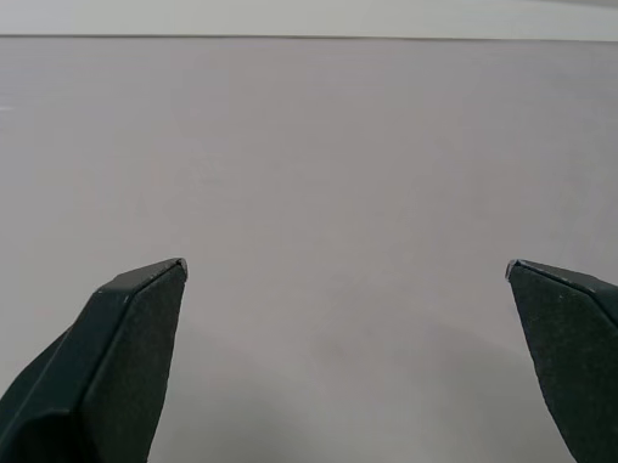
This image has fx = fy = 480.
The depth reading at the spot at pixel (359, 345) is 5.0 in.
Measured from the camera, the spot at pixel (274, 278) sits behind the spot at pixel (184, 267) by 1.8 in.
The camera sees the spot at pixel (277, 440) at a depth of 4.1 in.
